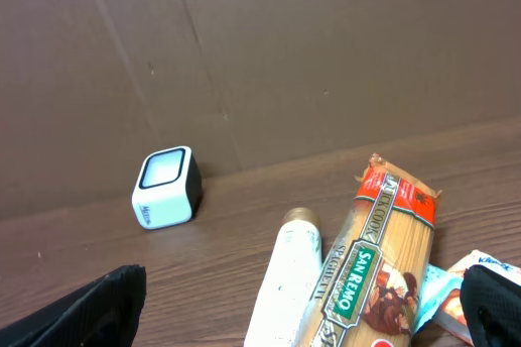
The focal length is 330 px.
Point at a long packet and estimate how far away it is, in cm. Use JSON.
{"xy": [360, 313], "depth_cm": 22.8}
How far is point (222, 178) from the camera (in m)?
0.642
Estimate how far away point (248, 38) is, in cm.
55.2
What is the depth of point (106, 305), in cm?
7.8
